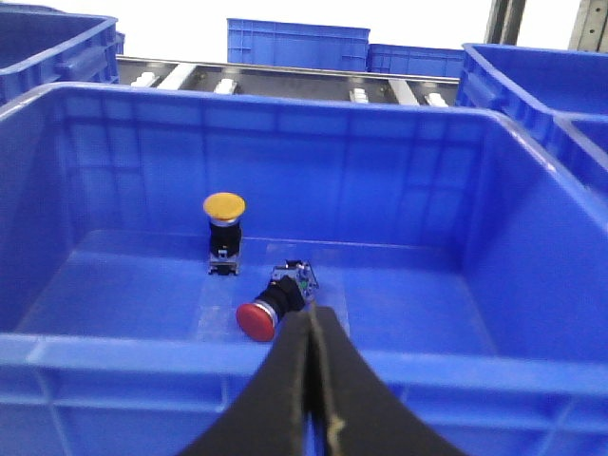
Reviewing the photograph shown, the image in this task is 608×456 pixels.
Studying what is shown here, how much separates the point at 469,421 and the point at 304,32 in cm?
108.3

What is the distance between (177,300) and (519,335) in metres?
0.280

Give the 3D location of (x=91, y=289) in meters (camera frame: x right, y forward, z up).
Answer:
(-0.193, 0.418, -0.063)

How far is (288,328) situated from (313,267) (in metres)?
0.358

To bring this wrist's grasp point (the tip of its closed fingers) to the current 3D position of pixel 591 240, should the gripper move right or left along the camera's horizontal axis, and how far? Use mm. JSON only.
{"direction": "right", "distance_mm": 166}

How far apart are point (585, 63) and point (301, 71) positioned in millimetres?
515

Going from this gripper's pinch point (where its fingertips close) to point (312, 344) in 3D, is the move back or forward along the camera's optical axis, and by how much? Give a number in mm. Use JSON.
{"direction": "back", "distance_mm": 22}

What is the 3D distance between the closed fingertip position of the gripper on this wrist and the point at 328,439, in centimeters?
5.0

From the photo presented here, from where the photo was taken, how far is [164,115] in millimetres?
423

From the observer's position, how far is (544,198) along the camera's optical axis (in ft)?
1.077

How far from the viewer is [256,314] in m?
0.375

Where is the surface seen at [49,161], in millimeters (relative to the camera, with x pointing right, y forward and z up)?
(-226, 411, 50)

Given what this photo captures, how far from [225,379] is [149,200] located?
0.338 meters

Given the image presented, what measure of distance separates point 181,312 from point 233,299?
4.5cm

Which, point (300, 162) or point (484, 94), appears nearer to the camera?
point (300, 162)

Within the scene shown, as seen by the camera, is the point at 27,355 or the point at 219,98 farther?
the point at 219,98

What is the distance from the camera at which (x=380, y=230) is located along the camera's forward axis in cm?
48.3

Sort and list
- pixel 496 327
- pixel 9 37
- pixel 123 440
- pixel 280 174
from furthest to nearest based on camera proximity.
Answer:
pixel 9 37, pixel 280 174, pixel 496 327, pixel 123 440

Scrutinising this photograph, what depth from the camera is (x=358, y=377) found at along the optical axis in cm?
8.2

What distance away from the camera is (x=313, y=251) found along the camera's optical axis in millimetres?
479

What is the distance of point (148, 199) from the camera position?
0.470m

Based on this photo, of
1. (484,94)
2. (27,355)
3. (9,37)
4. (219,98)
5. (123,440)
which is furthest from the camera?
(9,37)

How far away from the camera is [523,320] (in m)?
0.341

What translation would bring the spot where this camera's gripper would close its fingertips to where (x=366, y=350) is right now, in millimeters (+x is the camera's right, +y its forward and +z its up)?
(47, 264, -76)

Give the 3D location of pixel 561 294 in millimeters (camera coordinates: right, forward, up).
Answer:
(162, 300, -48)

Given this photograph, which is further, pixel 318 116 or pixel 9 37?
pixel 9 37

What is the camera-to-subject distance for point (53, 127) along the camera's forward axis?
41.2 centimetres
